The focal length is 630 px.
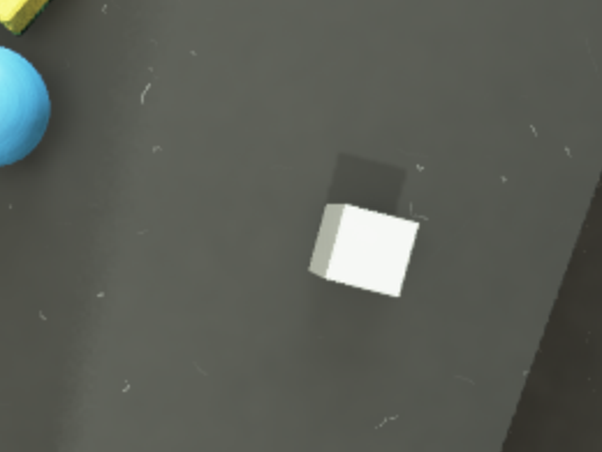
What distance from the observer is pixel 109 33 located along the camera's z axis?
371 mm

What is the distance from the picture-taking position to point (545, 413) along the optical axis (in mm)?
581

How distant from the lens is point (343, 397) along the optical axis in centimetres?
41.5

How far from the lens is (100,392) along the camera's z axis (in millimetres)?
379

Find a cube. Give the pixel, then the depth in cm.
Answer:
[364,249], 36.9 cm

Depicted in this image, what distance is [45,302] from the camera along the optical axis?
1.210 feet

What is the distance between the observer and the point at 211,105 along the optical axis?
38.8 centimetres
